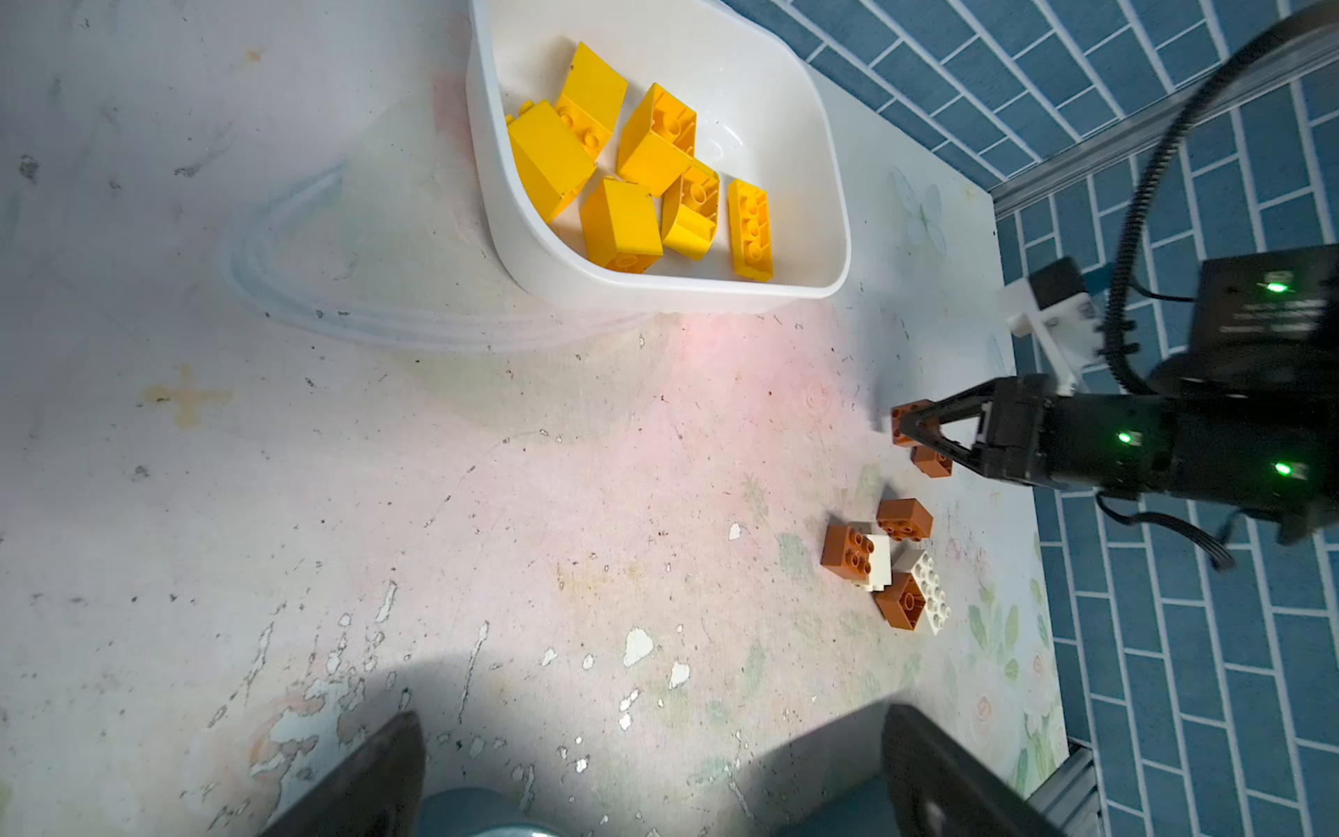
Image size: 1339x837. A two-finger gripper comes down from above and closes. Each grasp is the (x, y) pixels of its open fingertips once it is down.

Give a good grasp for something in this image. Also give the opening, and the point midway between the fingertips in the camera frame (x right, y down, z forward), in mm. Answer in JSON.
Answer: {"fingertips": [[862, 602], [870, 521]], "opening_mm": 65, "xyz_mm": [182, 82, 398]}

